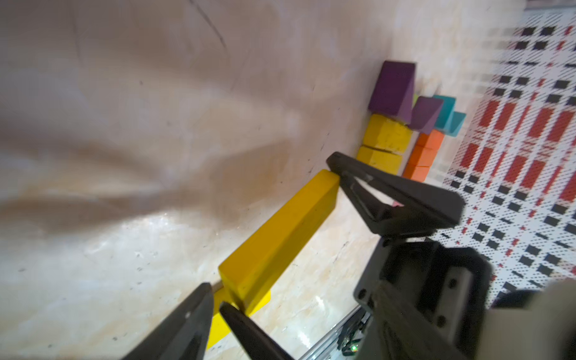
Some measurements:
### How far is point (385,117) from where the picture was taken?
Approximately 0.201 m.

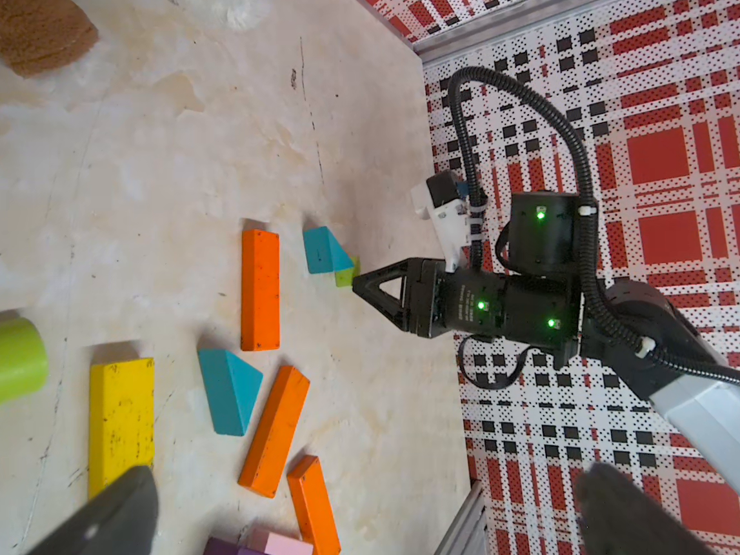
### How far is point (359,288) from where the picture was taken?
Approximately 0.443 m.

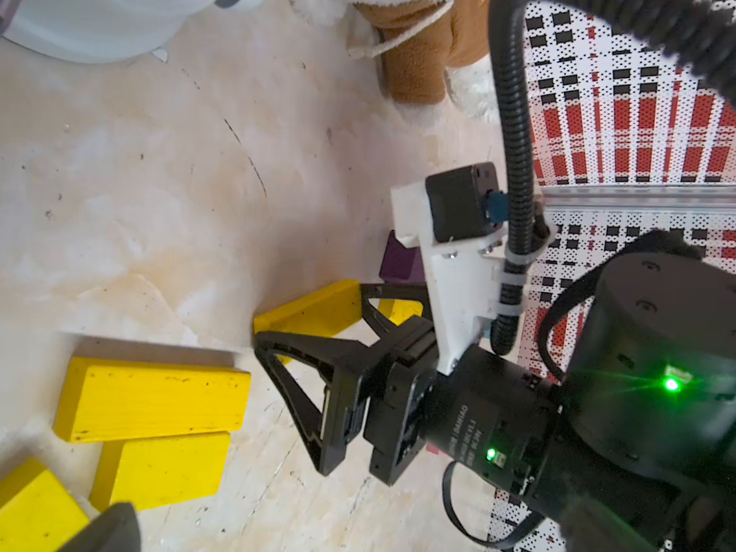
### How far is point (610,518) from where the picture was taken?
Approximately 0.086 m.

